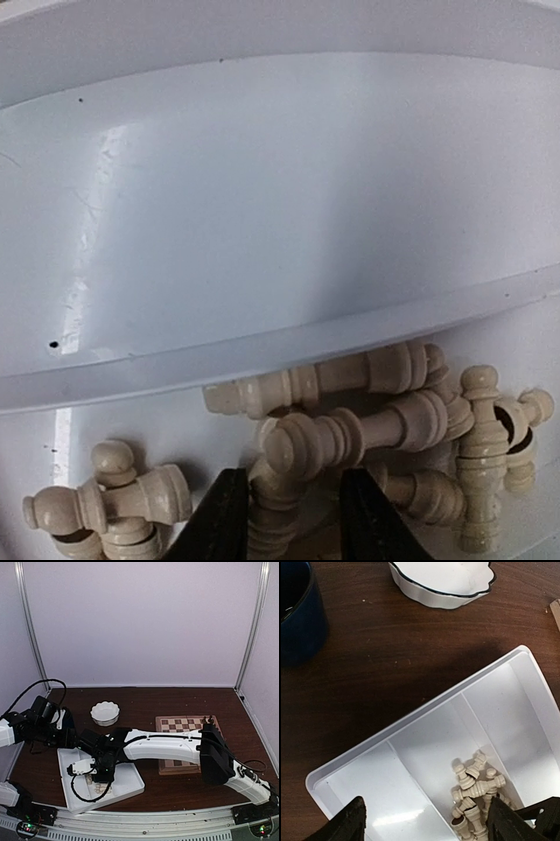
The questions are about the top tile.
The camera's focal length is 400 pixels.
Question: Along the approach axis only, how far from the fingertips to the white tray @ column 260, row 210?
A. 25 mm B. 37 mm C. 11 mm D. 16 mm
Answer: B

